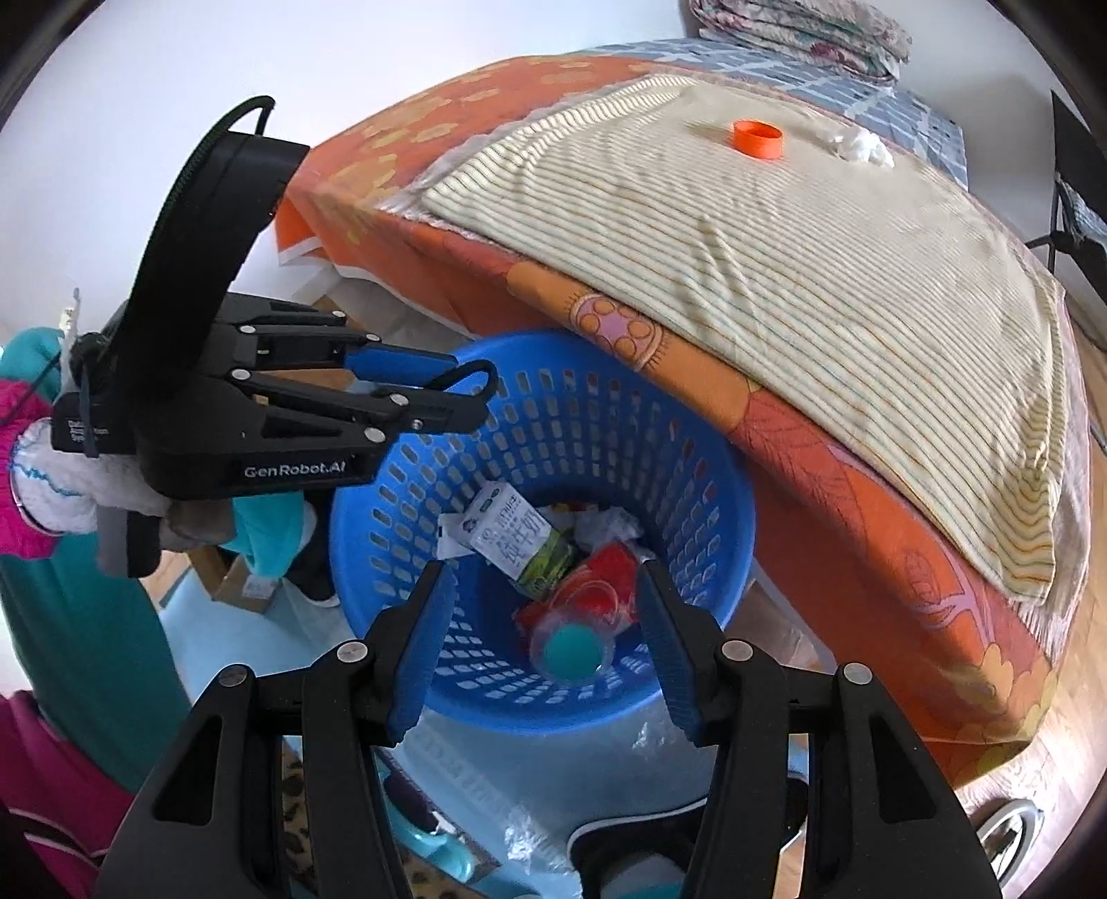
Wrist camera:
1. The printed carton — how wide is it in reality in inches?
Close to 2.4in.
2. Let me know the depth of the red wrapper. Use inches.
Looks like 14.7in.
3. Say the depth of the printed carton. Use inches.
Roughly 14.2in from the viewpoint.
